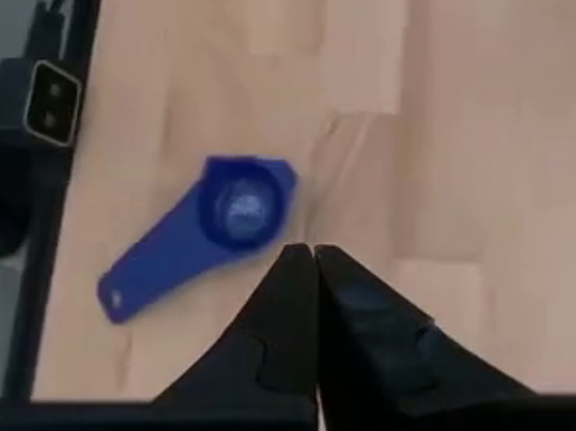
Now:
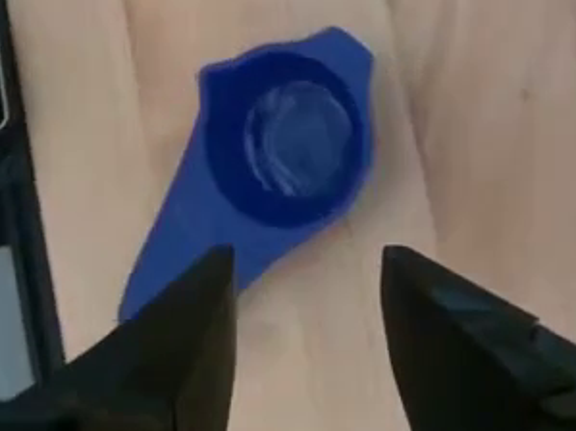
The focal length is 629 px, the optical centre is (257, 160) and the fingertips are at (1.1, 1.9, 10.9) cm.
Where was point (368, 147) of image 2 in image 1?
[283, 222]
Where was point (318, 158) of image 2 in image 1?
[254, 221]
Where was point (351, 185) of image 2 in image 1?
[269, 239]
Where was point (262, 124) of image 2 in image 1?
[230, 195]
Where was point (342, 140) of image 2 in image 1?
[268, 216]
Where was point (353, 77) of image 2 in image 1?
[285, 187]
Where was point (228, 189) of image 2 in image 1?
[203, 223]
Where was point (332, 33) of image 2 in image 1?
[282, 162]
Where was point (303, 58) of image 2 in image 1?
[264, 169]
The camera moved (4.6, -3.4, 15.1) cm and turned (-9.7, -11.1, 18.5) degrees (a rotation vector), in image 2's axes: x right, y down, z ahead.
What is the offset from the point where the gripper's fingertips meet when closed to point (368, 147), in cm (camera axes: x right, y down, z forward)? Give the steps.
Same point in image 1: (283, 222)
Lens distortion: small
Without the rotation = (283, 222) rotated by (9.7, 11.1, -18.5) degrees = (407, 85)
Disparity in y = 85 − 147 = -62 px
Pixels from centre = 85 − 160 = -75 px
Depth = (focal length × move down − pixels from centre × move ahead) ÷ disparity = (629 × (-3.4) − (-75) × 15.1) ÷ (-62) = (-2138.6 − (-1132.5)) ÷ (-62) = -1006.1 ÷ (-62) = 16.2 cm
Right of the camera = (x − centre x) × depth ÷ focal length = (368 − 257) × 16.2 ÷ 629 = 2.9 cm
Down from the camera = (y − centre y) × depth ÷ focal length = (147 − 160) × 16.2 ÷ 629 = -0.3 cm
Offset = (right, down, depth) − fingertips = (2.9, -0.3, 16.2) − (1.1, 1.9, 10.9) = (1.8, -2.2, 5.3) cm
Is that point where the fingertips would close? no
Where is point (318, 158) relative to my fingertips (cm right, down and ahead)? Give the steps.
Same point in image 1: (254, 221)
Lens distortion: small
Without the rotation = (254, 221) rotated by (9.7, 11.1, -18.5) degrees = (378, 94)
Disparity in y = 94 − 158 = -64 px
Pixels from centre = 94 − 160 = -66 px
Depth = (focal length × move down − pixels from centre × move ahead) ÷ disparity = (629 × (-3.4) − (-66) × 15.1) ÷ (-64) = (-2138.6 − (-996.6)) ÷ (-64) = -1142 ÷ (-64) = 17.8 cm
Right of the camera = (x − centre x) × depth ÷ focal length = (318 − 257) × 17.8 ÷ 629 = 1.7 cm
Down from the camera = (y − centre y) × depth ÷ focal length = (158 − 160) × 17.8 ÷ 629 = -0.1 cm
Offset = (right, down, depth) − fingertips = (1.7, -0.1, 17.8) − (1.1, 1.9, 10.9) = (0.6, -2.0, 6.9) cm
Is that point where the fingertips would close? no
